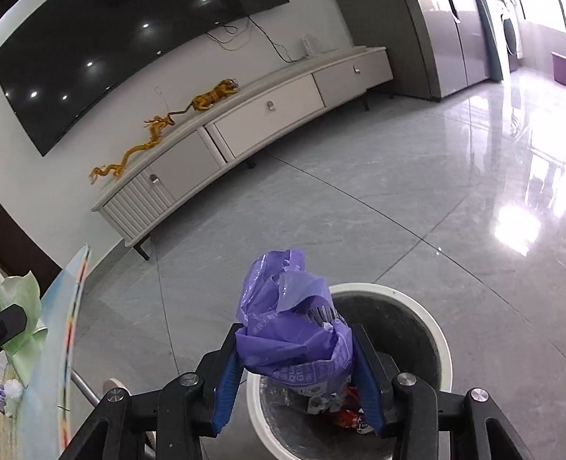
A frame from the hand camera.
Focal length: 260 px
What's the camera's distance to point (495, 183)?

26.4 inches from the camera.

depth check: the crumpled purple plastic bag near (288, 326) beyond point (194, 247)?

no

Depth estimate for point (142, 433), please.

Depth: 2.2 inches.

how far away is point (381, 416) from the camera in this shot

I'd estimate 2.2 inches.

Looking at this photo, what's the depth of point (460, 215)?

25.5 inches, roughly.

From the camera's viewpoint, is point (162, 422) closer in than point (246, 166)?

yes

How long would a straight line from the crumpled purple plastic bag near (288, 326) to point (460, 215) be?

Estimated: 30.4 inches.

